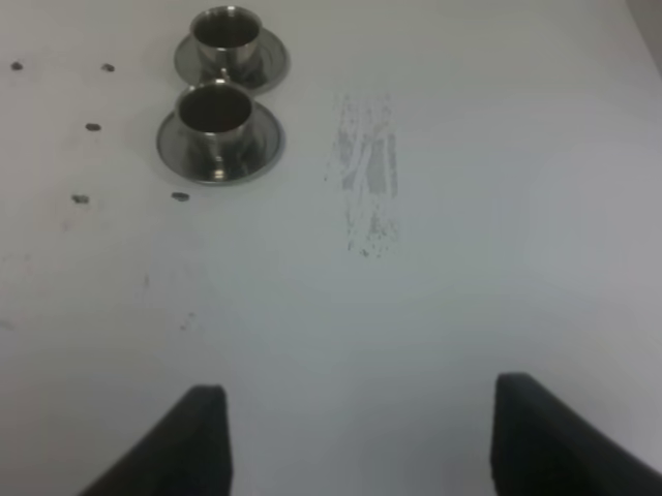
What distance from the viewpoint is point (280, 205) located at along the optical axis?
462 millimetres

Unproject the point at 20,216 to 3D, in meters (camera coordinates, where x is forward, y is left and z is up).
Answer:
(0.448, 0.220, 0.023)

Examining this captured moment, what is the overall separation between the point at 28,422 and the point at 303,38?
39.2cm

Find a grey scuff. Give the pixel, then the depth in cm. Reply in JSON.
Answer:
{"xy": [367, 177], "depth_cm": 48.1}

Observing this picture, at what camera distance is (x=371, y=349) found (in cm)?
39.4

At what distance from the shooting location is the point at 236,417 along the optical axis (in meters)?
0.366

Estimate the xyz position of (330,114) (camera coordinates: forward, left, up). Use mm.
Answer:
(521, 2, 112)

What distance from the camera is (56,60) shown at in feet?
1.800

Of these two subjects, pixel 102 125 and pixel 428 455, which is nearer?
pixel 428 455

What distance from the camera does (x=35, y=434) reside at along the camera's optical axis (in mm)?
358

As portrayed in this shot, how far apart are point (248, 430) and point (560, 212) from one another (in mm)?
272

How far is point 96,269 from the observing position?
0.424 m

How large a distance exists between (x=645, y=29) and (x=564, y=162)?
0.683 feet

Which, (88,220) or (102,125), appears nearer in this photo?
(88,220)

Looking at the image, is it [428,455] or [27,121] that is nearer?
[428,455]

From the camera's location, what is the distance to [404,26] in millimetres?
594

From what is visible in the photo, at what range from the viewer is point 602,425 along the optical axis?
0.101 meters

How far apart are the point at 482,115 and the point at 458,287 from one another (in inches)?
6.91
